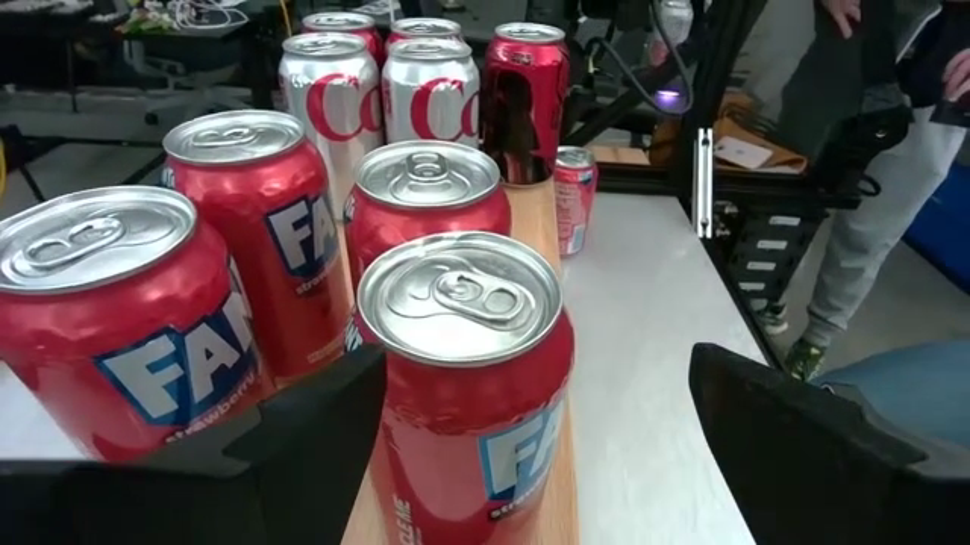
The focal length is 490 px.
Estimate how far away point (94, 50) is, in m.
3.23
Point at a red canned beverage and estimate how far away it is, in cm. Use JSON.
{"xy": [129, 350], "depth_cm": 13.4}
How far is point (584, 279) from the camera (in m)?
0.58
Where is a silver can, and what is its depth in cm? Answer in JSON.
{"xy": [429, 82], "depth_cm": 30.6}
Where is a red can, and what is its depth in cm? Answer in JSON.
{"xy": [244, 159], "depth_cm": 18.6}
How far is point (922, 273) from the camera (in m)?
2.26
